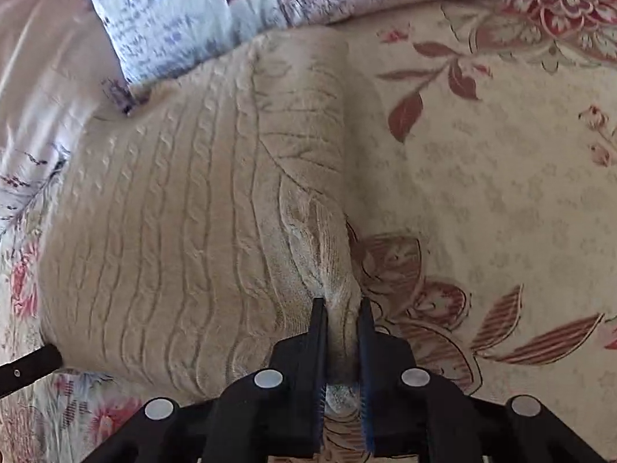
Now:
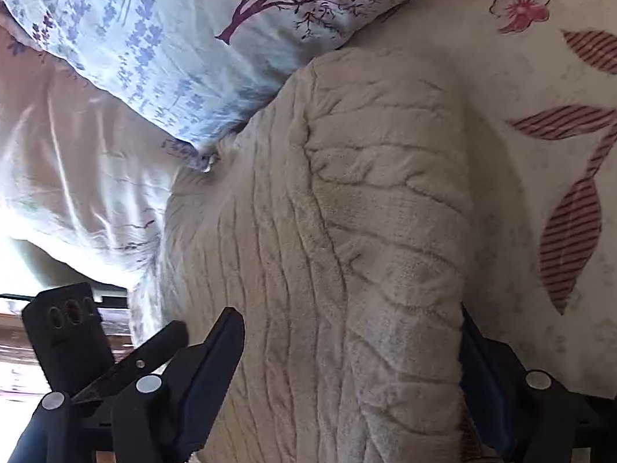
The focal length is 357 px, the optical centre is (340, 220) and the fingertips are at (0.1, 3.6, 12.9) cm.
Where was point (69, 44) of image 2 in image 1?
out of view
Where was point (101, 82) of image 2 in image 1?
[105, 1]
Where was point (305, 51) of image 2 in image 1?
[265, 30]
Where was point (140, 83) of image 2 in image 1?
[141, 10]
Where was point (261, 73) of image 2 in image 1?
[230, 33]
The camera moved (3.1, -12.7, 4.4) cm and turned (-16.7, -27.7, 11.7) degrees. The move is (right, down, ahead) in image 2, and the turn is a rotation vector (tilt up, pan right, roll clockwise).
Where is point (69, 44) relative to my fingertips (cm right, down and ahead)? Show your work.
Same point in image 1: out of view, so can't triangulate
Depth ~ 15.7 cm
Right of the camera ~ -17.4 cm
Down from the camera ~ -11.2 cm
Offset = (right, down, depth) - fingertips = (-17.4, -11.2, 15.7) - (0.1, 3.6, 12.9) = (-17.5, -14.8, 2.8) cm
If I closed now, would that point be between the fingertips? no
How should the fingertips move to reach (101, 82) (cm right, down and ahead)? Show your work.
Same point in image 1: (105, 1)
Lens distortion: too large to triangulate
Depth ~ 19.4 cm
Right of the camera ~ -16.6 cm
Down from the camera ~ -9.5 cm
Offset = (right, down, depth) - fingertips = (-16.6, -9.5, 19.4) - (0.1, 3.6, 12.9) = (-16.7, -13.1, 6.5) cm
If I closed now, would that point be between the fingertips? no
